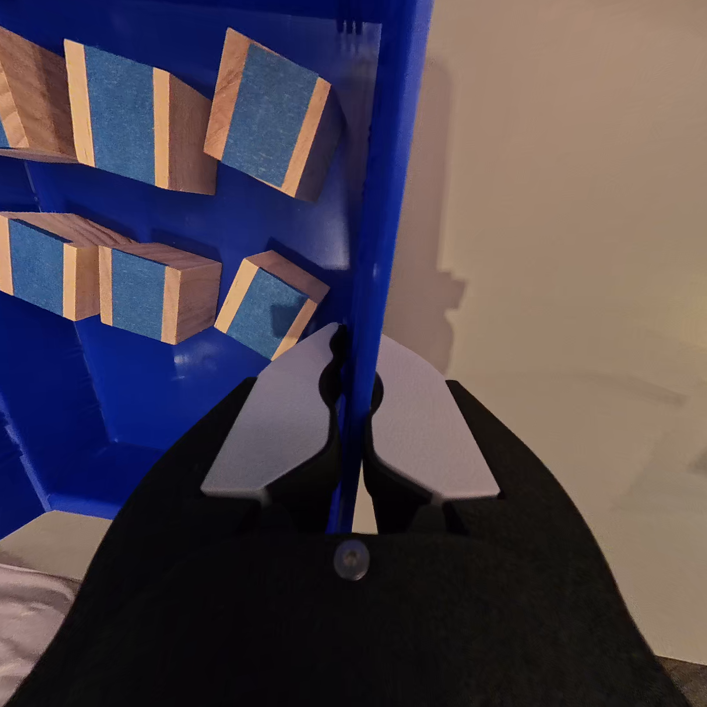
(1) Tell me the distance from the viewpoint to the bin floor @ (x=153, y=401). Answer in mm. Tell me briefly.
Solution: The z-distance from the camera to the bin floor @ (x=153, y=401) is 211 millimeters.
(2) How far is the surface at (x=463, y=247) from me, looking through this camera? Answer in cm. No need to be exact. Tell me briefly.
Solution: In this image, the depth of the surface at (x=463, y=247) is roughly 16 centimeters.
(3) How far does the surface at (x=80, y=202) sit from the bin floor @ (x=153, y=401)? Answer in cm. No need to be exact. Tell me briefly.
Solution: The distance of the bin floor @ (x=153, y=401) from the surface at (x=80, y=202) is about 13 centimeters.
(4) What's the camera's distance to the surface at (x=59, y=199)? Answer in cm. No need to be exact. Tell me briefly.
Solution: Along the camera's viewing axis, the surface at (x=59, y=199) is 16 centimeters out.
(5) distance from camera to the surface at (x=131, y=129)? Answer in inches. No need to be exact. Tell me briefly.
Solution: The z-distance from the camera to the surface at (x=131, y=129) is 4 inches.
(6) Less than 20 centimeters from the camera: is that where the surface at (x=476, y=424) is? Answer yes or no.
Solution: yes
